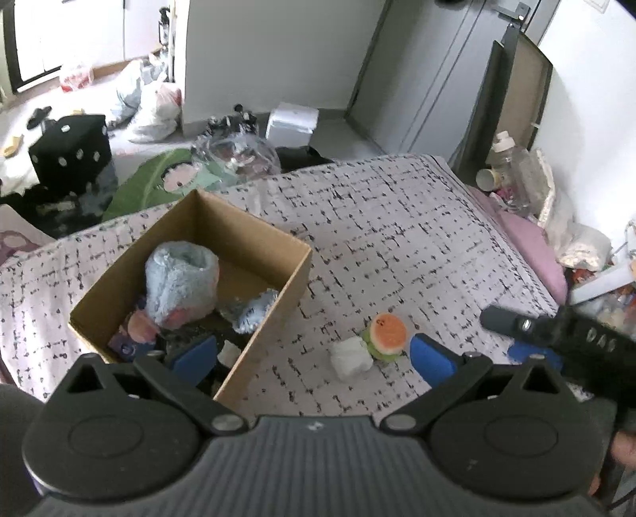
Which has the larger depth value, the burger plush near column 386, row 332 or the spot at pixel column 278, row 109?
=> spot at pixel column 278, row 109
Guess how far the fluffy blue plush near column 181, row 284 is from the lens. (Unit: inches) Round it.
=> 10
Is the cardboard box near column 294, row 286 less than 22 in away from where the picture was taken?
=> Yes.
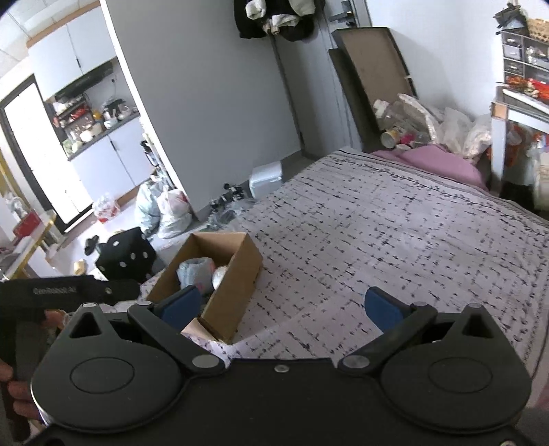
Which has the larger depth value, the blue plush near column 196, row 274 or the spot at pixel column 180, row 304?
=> blue plush near column 196, row 274
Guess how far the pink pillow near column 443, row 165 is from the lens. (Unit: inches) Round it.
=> 24
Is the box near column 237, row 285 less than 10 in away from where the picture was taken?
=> No.
